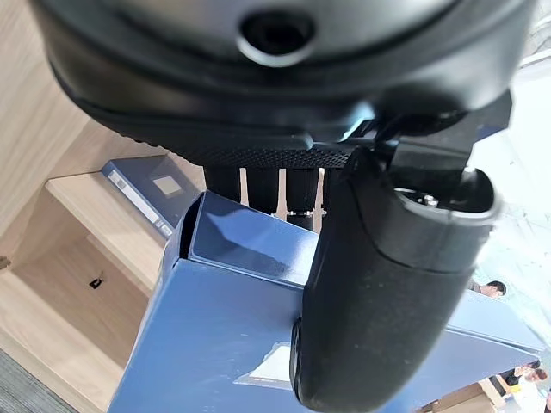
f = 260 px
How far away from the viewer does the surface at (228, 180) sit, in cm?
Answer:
12.5 cm.
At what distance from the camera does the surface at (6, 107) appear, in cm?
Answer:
30.2 cm.
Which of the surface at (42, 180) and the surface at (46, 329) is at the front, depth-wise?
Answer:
The surface at (42, 180).
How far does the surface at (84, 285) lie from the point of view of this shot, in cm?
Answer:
69.0 cm.
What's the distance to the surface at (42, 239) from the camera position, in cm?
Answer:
55.6 cm.
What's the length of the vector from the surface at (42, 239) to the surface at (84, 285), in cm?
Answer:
18.8 cm.
